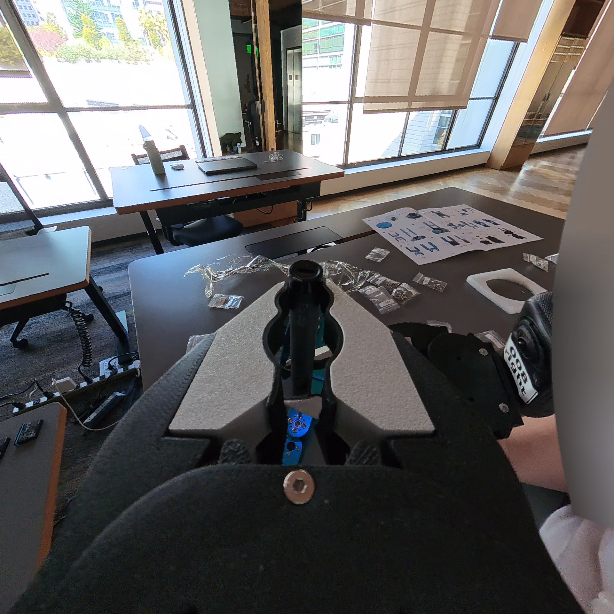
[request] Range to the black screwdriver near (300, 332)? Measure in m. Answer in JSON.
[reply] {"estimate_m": 0.15}
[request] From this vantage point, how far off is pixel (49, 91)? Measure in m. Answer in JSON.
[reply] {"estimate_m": 2.24}
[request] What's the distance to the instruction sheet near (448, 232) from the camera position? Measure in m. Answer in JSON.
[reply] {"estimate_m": 0.72}
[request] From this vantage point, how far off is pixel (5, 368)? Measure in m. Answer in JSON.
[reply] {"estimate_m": 1.63}
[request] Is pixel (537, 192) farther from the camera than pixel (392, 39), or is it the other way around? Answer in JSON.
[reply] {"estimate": "pixel (537, 192)"}
